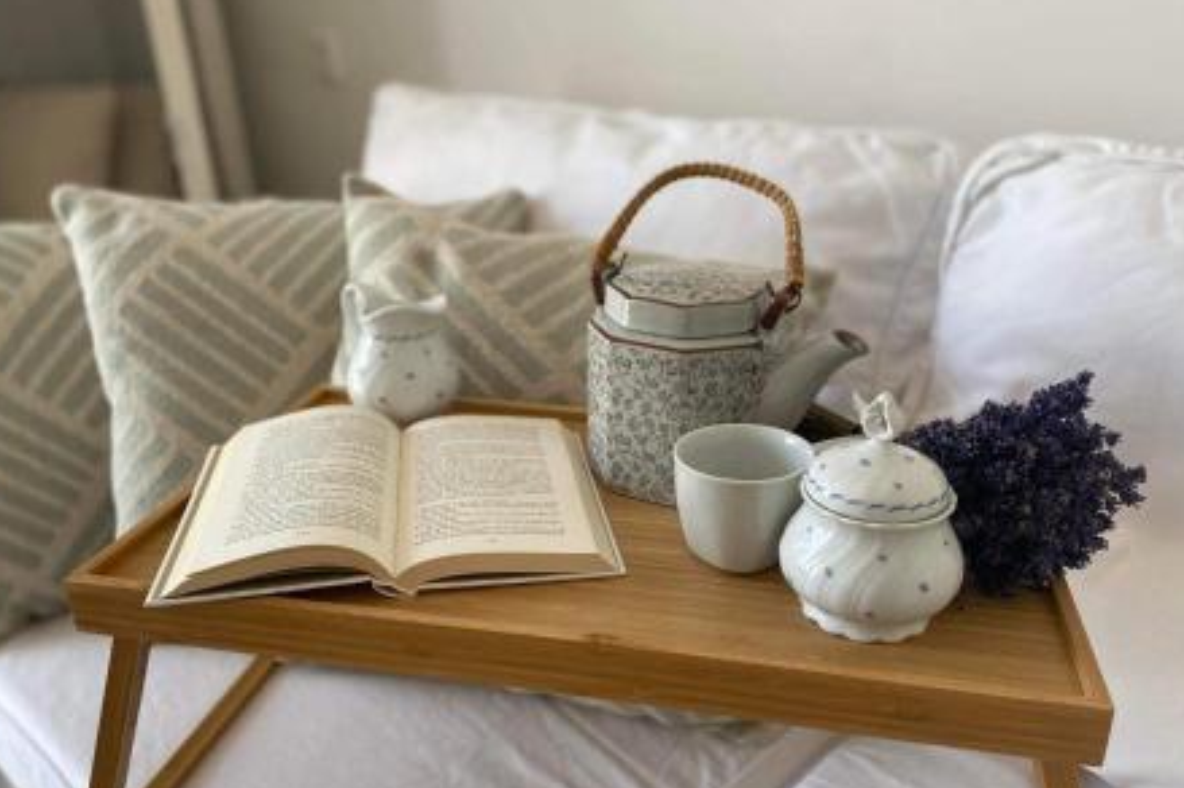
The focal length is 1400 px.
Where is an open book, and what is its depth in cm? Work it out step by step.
Position in the image: (387, 508)
Edge pixels: (182, 519), (597, 492)
Size in pixels = √((597 - 182)² + (519 - 492)²) = 416 px
True size ≈ 25.3 cm
Depth = focal length · true size / size in pixels = 1400 · 25.3 / 416 = 85.1 cm
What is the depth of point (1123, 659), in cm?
90.1
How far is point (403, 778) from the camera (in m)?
0.951
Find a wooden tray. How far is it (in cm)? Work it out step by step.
Position in the image: (659, 638)
Edge pixels: (68, 581), (1104, 694)
Size in pixels = √((1104 - 68)² + (694 - 581)²) = 1042 px
True size ≈ 57.6 cm
Depth = focal length · true size / size in pixels = 1400 · 57.6 / 1042 = 77.4 cm
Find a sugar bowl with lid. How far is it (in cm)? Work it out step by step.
Position in the image: (872, 535)
Edge pixels: (869, 640), (880, 395)
Size in pixels = √((880 - 869)² + (640 - 395)²) = 245 px
True size ≈ 13.0 cm
Depth = focal length · true size / size in pixels = 1400 · 13.0 / 245 = 74.3 cm
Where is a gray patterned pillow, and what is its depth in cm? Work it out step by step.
Position in the image: (505, 298)
Edge pixels: (349, 255), (791, 341)
Size in pixels = √((791 - 349)² + (341 - 255)²) = 450 px
True size ≈ 34.4 cm
Depth = focal length · true size / size in pixels = 1400 · 34.4 / 450 = 107.0 cm
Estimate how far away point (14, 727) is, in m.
1.031
